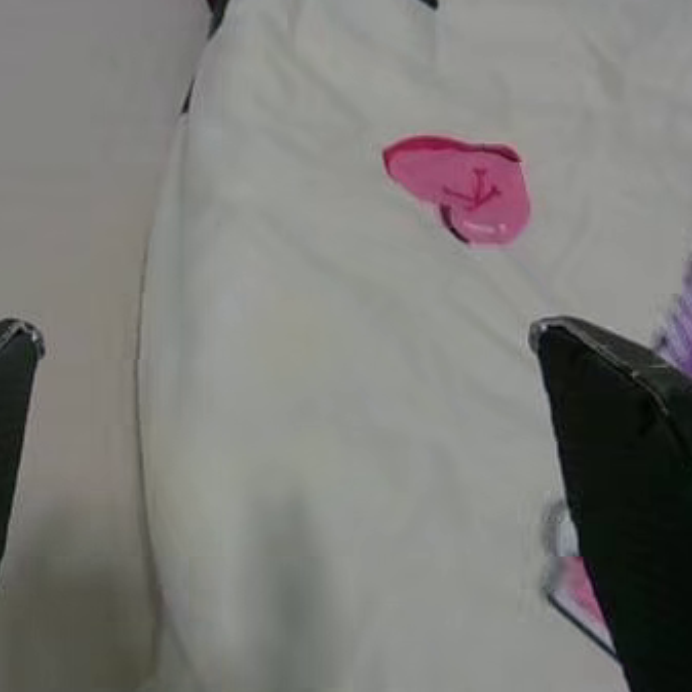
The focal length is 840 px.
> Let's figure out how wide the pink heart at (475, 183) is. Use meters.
0.062 meters.
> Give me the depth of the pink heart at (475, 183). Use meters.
0.382 meters.
